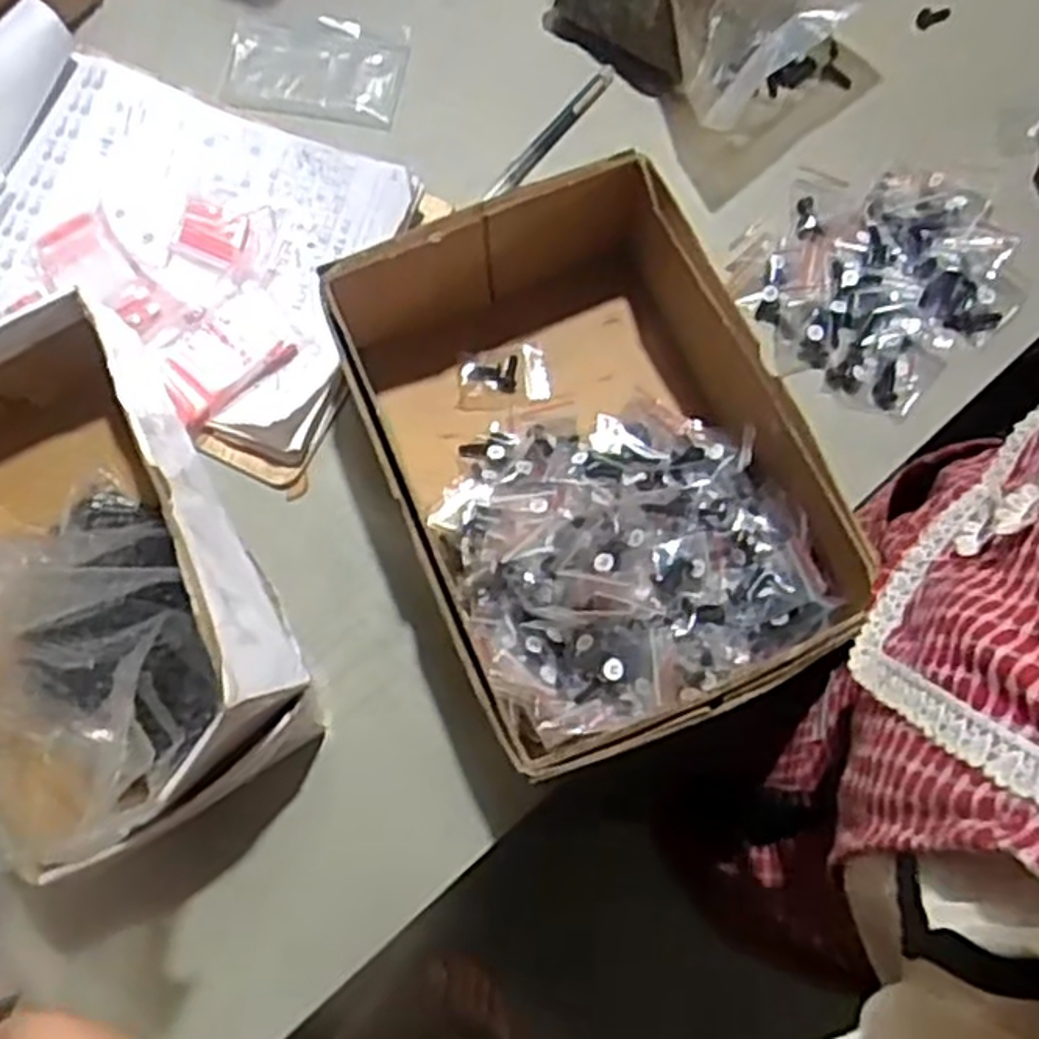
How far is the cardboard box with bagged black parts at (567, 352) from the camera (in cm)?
56.6
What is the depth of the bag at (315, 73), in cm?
69.9
